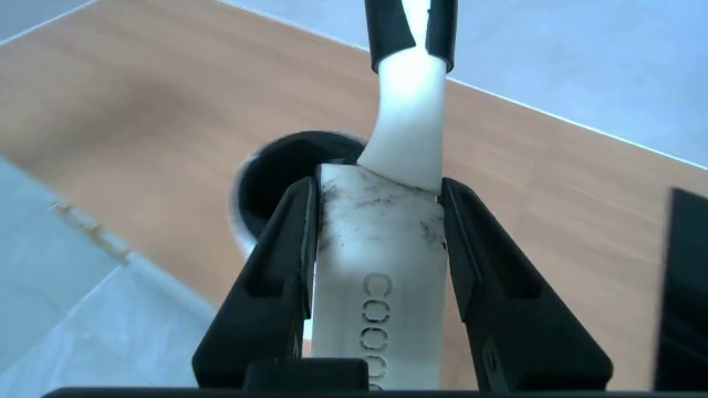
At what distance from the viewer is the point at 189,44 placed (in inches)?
34.91

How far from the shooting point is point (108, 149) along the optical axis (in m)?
0.664

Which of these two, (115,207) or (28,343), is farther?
(28,343)

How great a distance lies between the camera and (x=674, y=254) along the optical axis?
1.708 feet

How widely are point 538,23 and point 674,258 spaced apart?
1.353 feet

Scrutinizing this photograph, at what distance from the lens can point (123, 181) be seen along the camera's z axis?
2.014 ft

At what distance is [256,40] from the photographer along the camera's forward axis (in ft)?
2.948

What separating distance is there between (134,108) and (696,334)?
3.271 ft

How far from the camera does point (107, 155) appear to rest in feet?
2.144

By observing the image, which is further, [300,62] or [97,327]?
[97,327]

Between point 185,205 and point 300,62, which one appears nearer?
point 185,205

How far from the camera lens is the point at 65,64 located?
0.842 meters

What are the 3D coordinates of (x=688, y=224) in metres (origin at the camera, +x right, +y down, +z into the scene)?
(0.530, 0.040, 0.552)

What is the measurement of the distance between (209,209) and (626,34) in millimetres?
689

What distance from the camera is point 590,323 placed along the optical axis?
1.512 ft

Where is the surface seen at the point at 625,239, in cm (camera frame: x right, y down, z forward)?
(41.9, 6.1, 53.8)

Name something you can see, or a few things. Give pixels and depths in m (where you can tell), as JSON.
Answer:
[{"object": "knife", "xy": [404, 122]}, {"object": "holder", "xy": [271, 182], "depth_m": 0.354}]

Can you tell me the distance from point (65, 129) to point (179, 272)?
0.443 metres
